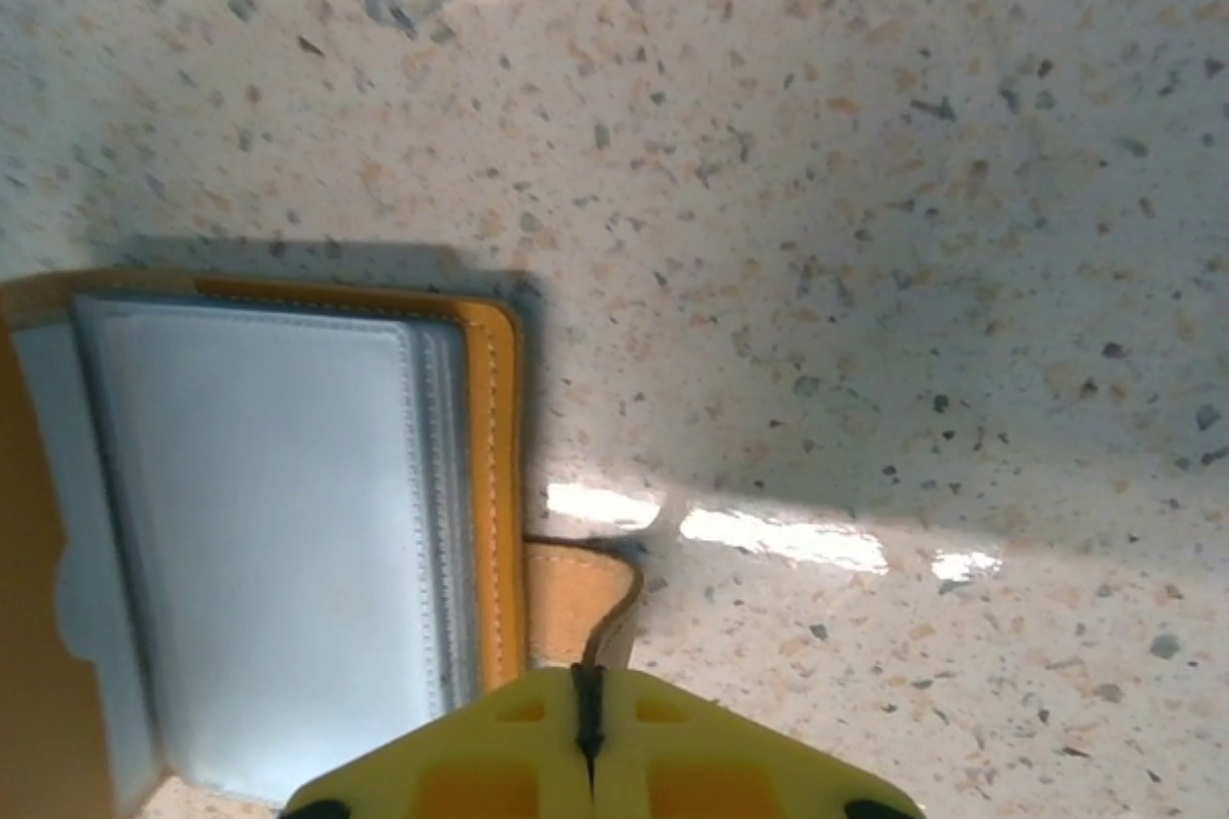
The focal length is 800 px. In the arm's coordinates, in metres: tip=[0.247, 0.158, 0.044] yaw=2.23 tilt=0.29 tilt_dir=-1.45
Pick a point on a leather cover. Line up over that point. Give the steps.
Leather cover: pixel (21, 805)
Spot straight below the gripper: (651, 565)
Error right in the image ~ -0.092 m
Error up in the image ~ -0.032 m
Image right, in the arm's axes = (cos(yaw), sin(yaw)) = (cos(2.23), sin(2.23)) = (-0.612, 0.790)
Image up, in the arm's axes = (-sin(yaw), cos(yaw)) = (-0.790, -0.612)
Move = error right * image right + error up * image up = -0.092 * (-0.612, 0.790) + (-0.032) * (-0.790, -0.612) = (0.082, -0.053) m
Target = tip + move = (0.247, 0.158) + (0.082, -0.053) = (0.329, 0.105) m
Length of the move = sqrt(0.082**2 + (-0.053)**2) = 0.098 m
Lined up to begin with (within 0.02 m)? 0.098 >= 0.02, so no
